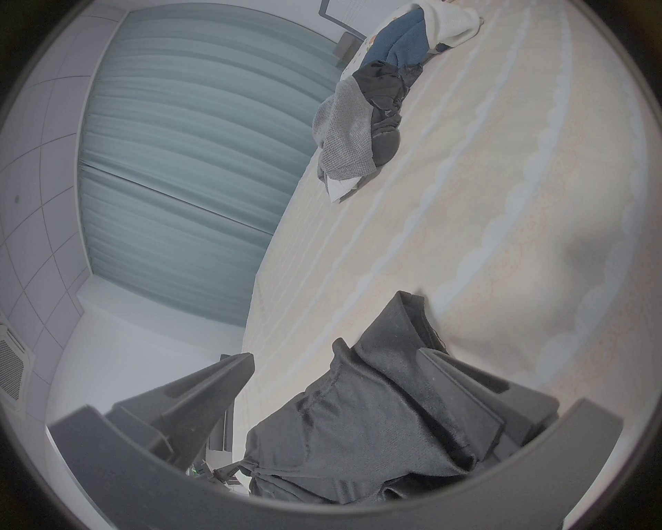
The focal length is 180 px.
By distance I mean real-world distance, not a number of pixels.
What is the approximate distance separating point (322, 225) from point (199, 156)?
1434 mm

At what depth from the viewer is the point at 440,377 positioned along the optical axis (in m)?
0.064

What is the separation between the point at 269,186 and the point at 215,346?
6.502ft

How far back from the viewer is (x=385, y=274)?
177 millimetres

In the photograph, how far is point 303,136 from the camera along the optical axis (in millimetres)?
1172

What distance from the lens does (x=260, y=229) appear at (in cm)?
157.9

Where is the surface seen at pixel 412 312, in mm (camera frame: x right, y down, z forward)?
(62, 36, 126)

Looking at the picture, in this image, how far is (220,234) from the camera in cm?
151.9

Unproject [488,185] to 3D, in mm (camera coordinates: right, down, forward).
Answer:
(120, -61, 101)

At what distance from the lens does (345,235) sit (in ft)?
0.910

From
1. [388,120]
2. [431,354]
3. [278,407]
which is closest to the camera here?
[431,354]

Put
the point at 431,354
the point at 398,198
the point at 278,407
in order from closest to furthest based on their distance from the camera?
the point at 431,354 → the point at 398,198 → the point at 278,407

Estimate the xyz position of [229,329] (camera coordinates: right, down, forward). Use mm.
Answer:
(-1375, 881, 2155)

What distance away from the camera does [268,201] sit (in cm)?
143.2

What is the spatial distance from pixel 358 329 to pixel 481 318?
0.121 m

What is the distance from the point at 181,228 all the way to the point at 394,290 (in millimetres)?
1950

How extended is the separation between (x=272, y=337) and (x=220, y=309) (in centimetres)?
210.0

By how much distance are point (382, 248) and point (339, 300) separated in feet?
0.294

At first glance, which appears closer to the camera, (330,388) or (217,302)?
(330,388)

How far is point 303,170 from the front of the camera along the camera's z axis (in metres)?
1.324

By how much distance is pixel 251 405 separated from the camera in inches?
17.90

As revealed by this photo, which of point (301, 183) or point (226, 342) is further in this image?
point (226, 342)

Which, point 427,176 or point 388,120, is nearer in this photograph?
point 427,176
